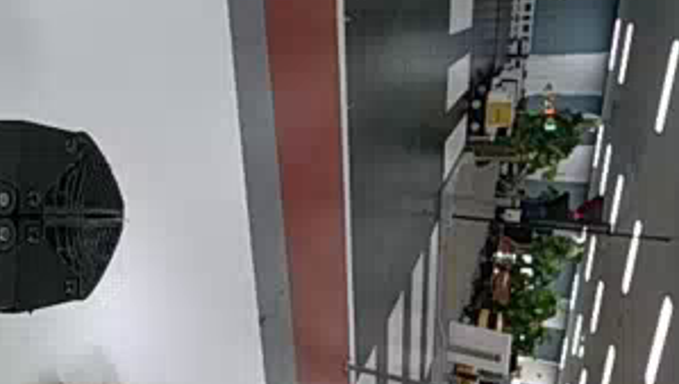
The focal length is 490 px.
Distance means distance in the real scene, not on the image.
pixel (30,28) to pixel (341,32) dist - 2.81 metres.
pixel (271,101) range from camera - 2.19 metres.
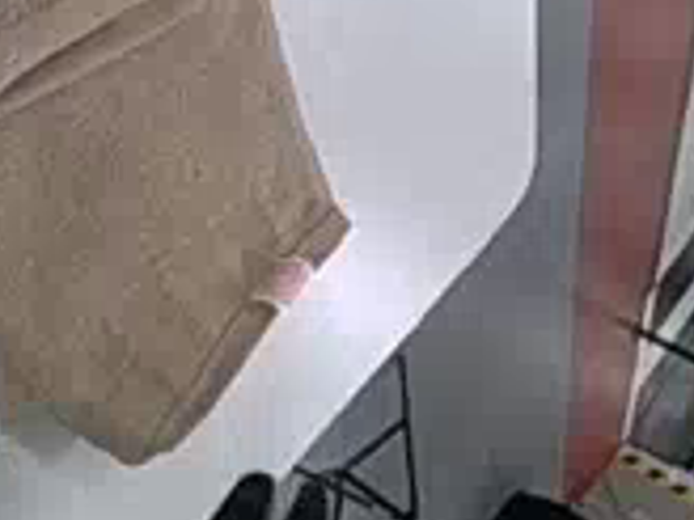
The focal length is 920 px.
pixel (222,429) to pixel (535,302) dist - 3.22 metres.
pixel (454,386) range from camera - 3.34 metres.
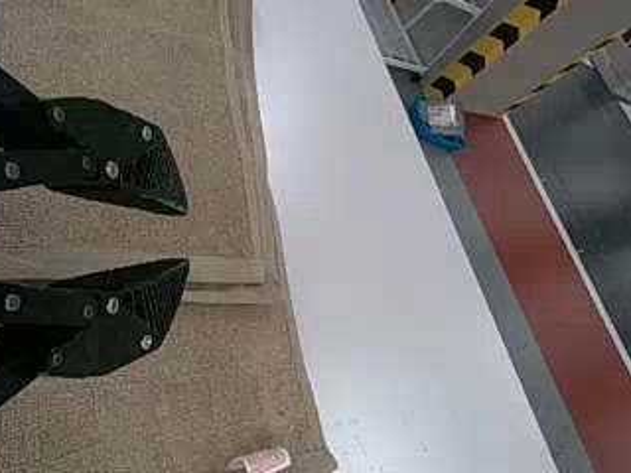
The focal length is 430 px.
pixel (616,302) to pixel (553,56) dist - 1.65 metres.
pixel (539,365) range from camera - 1.89 metres.
